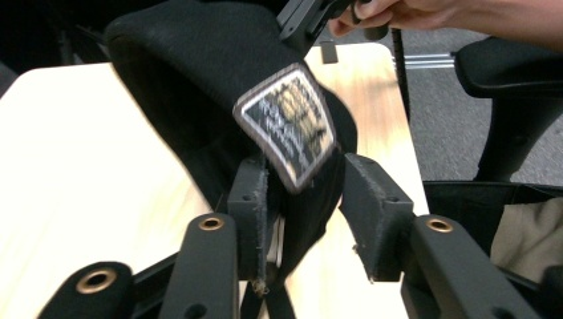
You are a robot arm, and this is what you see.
Guess how far the surface at (153, 250) is from the lens.
Answer:
286 millimetres
Between the surface at (102, 189) and the surface at (43, 266), what's the distance?
Answer:
92 millimetres
Which is farther away in this picture, the surface at (158, 257) or the surface at (489, 47)?
Answer:
the surface at (489, 47)
Work out how far the surface at (102, 189) is from the camera's viewpoint.
Answer:
335 millimetres
